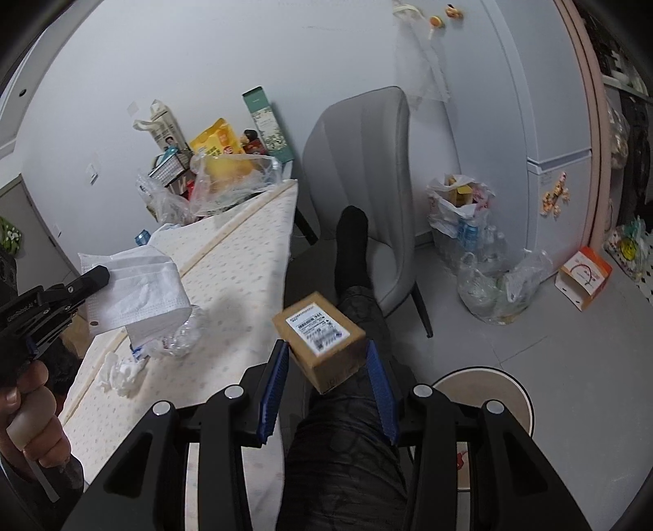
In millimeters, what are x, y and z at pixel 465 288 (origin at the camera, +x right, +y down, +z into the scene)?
(523, 33, 845)

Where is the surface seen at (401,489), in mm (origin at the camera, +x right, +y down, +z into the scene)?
(94, 262, 223)

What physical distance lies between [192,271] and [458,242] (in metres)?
0.954

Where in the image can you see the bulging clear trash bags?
(485, 260)

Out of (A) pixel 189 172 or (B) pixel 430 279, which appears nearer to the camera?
(A) pixel 189 172

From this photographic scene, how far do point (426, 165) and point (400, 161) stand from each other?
72.6cm

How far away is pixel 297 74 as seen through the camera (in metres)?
0.768

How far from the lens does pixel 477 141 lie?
2.489 feet

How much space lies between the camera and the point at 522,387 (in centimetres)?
32.1

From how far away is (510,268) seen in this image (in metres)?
0.846

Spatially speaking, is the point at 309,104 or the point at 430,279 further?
the point at 430,279

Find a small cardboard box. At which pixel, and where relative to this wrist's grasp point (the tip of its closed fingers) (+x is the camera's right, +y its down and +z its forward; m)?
(319, 337), offset (-0.004, -0.009, -0.011)

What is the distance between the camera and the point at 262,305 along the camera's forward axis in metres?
0.281

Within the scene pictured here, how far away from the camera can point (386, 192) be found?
59.6 centimetres

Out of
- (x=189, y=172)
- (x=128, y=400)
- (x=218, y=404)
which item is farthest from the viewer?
(x=189, y=172)

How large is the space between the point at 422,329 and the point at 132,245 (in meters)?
1.659

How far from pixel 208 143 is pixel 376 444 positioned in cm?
98.2

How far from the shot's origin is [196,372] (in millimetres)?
235

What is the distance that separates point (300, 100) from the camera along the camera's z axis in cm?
84.3
